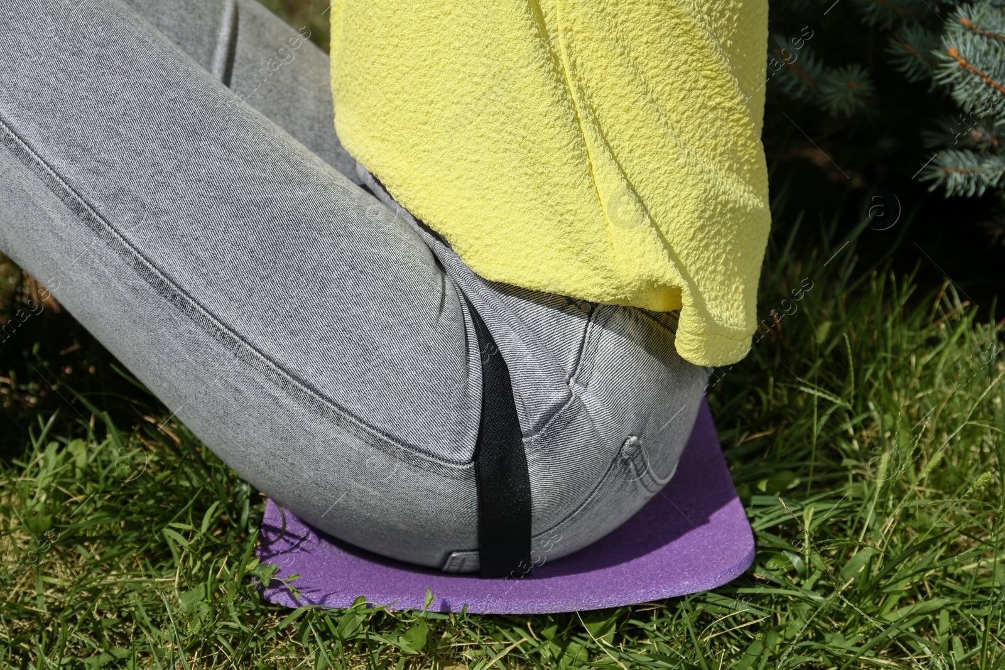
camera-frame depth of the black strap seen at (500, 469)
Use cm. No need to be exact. 69 centimeters
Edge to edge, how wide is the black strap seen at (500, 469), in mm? 32 millimeters
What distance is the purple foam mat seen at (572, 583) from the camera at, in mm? 787 millimeters
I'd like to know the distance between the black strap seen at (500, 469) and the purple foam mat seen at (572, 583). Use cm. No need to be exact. 14 centimeters
